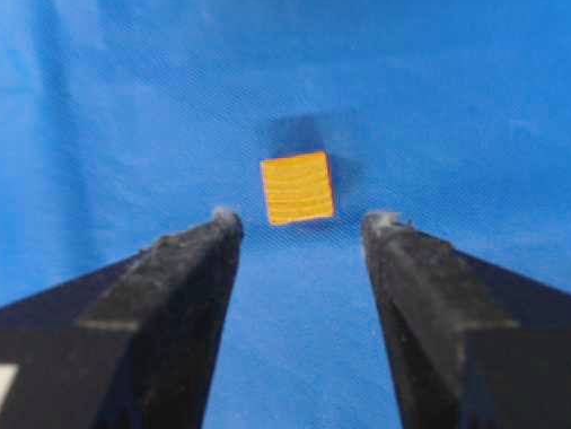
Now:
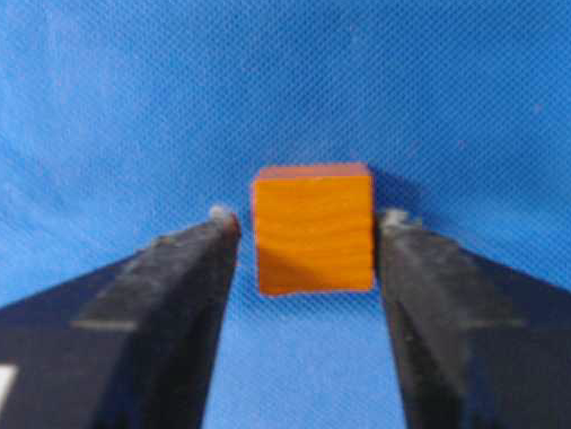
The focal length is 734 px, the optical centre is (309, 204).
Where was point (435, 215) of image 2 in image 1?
[363, 181]
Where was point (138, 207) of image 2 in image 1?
[189, 190]
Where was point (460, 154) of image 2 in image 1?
[374, 144]
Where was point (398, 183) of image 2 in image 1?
[340, 164]
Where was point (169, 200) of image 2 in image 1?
[207, 185]
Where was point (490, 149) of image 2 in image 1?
[391, 140]
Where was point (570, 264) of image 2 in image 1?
[447, 204]
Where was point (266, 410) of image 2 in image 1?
[273, 309]
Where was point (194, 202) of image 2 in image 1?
[222, 185]
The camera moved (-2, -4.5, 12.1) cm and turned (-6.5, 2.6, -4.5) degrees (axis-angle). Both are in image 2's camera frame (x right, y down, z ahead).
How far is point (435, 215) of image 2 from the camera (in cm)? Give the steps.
Same point in image 1: (363, 181)
Lens distortion: small
Corrected for the turn = (363, 181) rotated by (6.5, -2.6, 4.5) degrees = (335, 100)
Parallax in y = 100 − 215 = -115 px
Pixels from centre = 100 − 204 = -104 px
Depth = (focal length × move down − pixels from centre × move ahead) ÷ parallax = (734 × (-4.5) − (-104) × 12.1) ÷ (-115) = (-3303 − (-1258.4)) ÷ (-115) = -2044.6 ÷ (-115) = 17.8 cm
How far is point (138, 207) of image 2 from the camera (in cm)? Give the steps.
Same point in image 1: (189, 190)
Lens distortion: small
Corrected for the turn = (189, 190) rotated by (6.5, -2.6, 4.5) degrees = (158, 95)
Parallax in y = 95 − 207 = -112 px
Pixels from centre = 95 − 204 = -109 px
Depth = (focal length × move down − pixels from centre × move ahead) ÷ parallax = (734 × (-4.5) − (-109) × 12.1) ÷ (-112) = (-3303 − (-1318.9)) ÷ (-112) = -1984.1 ÷ (-112) = 17.7 cm
